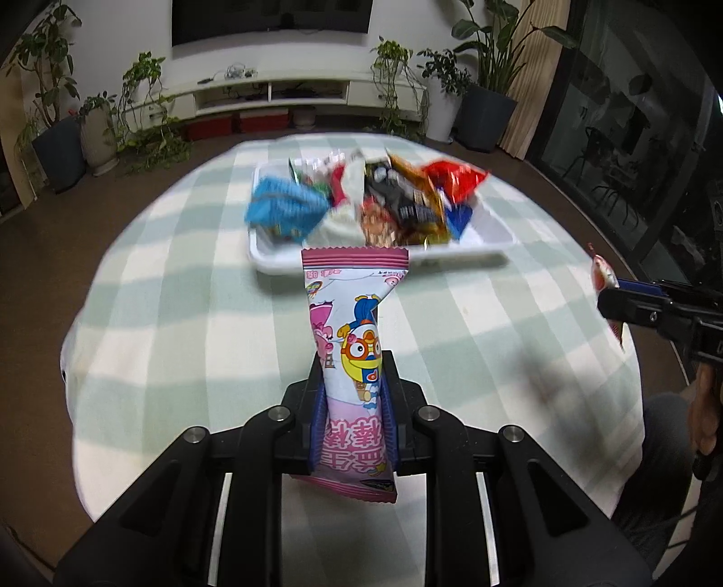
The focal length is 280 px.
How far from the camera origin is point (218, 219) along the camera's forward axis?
0.288m

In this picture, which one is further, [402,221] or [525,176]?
[525,176]

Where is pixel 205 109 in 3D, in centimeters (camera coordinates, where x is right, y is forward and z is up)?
(-95.8, 134.6, 117.3)

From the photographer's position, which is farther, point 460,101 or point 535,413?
point 460,101

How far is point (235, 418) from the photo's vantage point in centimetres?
16.4

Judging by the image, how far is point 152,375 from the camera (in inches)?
6.62

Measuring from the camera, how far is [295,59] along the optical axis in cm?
144.0

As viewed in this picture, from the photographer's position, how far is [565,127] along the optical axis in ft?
5.823

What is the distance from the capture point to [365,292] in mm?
112

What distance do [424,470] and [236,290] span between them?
211mm

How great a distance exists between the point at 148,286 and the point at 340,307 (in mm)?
223

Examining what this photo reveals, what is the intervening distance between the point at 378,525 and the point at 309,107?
208.2 centimetres

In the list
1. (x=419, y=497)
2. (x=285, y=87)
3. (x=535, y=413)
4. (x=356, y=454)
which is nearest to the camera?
(x=356, y=454)

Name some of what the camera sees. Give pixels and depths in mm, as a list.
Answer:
- pink cartoon snack packet (350,343): 106 mm

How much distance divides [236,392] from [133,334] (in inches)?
4.45

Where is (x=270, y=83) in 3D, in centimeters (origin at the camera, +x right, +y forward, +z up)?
(-50.9, 132.7, 127.8)

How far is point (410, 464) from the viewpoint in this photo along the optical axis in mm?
67

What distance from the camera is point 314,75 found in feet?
4.544
